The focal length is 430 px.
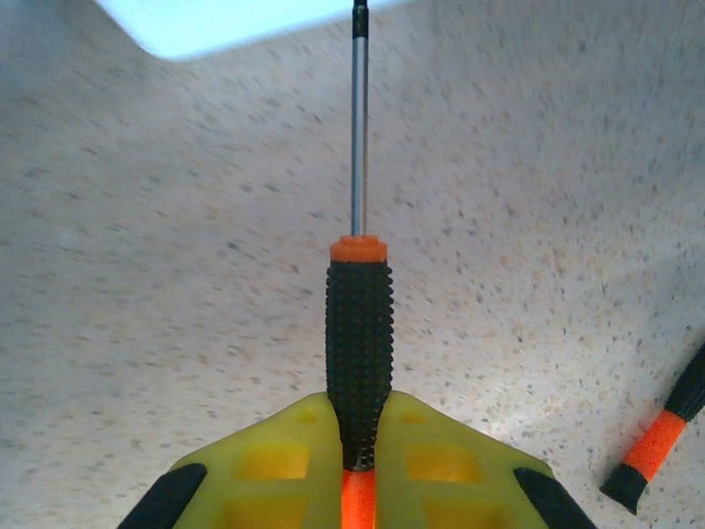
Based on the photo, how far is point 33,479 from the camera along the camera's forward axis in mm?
184

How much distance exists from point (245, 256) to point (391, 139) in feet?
0.279

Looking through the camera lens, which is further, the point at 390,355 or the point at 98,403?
the point at 98,403

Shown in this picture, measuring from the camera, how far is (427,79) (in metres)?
0.198

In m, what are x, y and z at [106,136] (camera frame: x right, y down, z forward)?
(-0.109, -0.056, 0.188)

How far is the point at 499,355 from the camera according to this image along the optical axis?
7.80 inches

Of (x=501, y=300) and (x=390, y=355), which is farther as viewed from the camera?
(x=501, y=300)

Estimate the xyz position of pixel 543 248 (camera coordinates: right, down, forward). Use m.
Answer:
(0.090, -0.007, 0.200)

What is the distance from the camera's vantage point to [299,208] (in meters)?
0.193

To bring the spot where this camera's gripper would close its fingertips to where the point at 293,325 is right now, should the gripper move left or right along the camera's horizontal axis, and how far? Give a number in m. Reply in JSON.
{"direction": "left", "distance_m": 0.028}

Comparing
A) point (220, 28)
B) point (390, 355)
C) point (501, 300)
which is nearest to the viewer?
point (390, 355)

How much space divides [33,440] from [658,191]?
307 millimetres

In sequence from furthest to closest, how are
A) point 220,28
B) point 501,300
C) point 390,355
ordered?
point 501,300
point 220,28
point 390,355

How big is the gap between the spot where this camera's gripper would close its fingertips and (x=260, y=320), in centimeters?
10.7

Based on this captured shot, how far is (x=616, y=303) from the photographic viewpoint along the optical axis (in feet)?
0.663

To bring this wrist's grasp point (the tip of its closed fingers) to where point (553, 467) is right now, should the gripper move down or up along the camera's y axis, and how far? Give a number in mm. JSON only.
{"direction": "down", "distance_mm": 61}

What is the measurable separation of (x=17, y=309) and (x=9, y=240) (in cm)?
3.0

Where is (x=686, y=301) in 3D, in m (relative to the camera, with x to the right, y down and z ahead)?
(0.161, 0.018, 0.204)

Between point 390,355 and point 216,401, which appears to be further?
point 216,401

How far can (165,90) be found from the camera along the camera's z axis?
19.0cm

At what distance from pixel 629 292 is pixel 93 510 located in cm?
26.4

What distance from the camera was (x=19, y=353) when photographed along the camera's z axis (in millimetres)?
184

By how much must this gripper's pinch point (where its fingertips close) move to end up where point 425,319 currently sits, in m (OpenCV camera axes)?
(0.032, -0.009, 0.103)

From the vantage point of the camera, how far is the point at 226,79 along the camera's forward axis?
7.54 inches

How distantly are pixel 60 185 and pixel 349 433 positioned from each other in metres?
0.179

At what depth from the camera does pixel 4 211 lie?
185 mm

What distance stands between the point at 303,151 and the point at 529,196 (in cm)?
10.7
